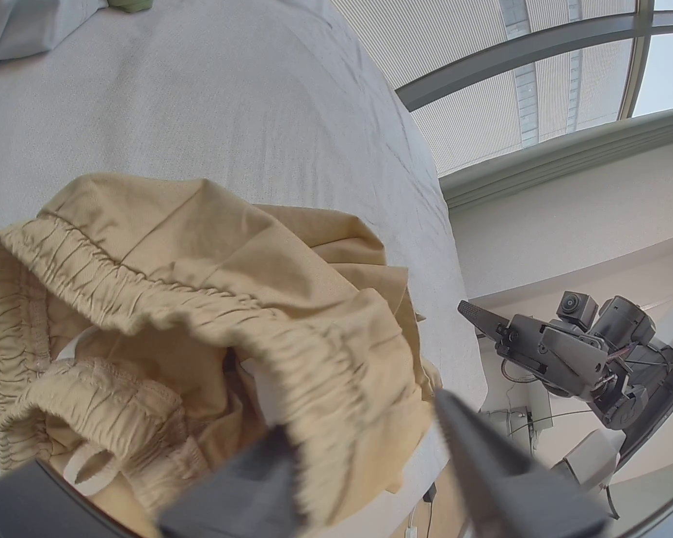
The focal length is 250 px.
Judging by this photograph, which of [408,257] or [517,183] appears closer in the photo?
[408,257]

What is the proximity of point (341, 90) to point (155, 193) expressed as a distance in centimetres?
47.9

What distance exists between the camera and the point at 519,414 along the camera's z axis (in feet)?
5.605

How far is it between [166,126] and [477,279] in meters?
2.030

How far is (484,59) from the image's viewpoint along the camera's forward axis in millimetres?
900

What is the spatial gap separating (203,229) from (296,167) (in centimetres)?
18.0

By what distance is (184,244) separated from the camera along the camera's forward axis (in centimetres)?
13.5

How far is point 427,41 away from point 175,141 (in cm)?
136.4

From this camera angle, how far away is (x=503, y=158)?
139.3 cm

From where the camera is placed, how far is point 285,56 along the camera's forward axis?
317mm

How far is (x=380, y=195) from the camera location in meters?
0.476

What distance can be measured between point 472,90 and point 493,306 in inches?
71.52

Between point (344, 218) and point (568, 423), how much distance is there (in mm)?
2877

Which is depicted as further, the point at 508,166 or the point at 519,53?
the point at 508,166

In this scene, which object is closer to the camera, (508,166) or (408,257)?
(408,257)

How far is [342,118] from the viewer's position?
422 mm

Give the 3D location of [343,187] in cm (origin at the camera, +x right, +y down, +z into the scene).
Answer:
(0.8, -12.2, 36.4)

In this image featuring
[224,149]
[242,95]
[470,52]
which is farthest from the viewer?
[470,52]

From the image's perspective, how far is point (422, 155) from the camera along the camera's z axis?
1.049m

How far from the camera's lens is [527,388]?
1842mm

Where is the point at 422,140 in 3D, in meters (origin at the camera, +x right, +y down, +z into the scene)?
(0.463, -0.723, 1.245)

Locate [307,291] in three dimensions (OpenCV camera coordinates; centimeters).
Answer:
(-1.6, 1.2, 13.8)

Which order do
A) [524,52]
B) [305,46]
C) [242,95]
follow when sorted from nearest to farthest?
[242,95]
[305,46]
[524,52]
